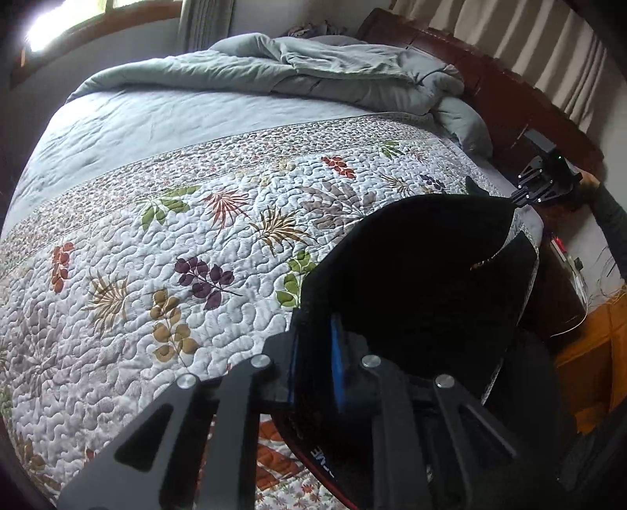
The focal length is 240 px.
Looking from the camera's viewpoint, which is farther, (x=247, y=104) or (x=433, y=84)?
(x=433, y=84)

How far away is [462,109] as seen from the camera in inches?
30.79

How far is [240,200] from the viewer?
1.267 feet

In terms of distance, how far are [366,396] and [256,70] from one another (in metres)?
0.986

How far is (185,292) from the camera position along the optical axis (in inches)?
10.56

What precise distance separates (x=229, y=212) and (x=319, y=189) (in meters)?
0.178

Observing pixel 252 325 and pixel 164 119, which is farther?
pixel 164 119

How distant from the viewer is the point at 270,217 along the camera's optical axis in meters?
0.377

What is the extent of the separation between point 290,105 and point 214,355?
77.4 cm

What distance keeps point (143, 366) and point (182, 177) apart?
345mm

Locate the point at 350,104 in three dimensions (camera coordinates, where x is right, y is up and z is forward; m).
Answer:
(0.141, 0.589, 0.788)

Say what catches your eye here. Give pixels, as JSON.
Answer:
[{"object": "pants", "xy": [412, 275]}]

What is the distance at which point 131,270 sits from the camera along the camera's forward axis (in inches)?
10.22

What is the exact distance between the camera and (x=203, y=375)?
215 mm

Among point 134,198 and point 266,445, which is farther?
point 134,198

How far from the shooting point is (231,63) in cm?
67.1

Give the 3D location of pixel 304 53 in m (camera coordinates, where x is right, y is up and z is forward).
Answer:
(-0.042, 0.857, 0.742)

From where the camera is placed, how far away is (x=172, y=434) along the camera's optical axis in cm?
4.2
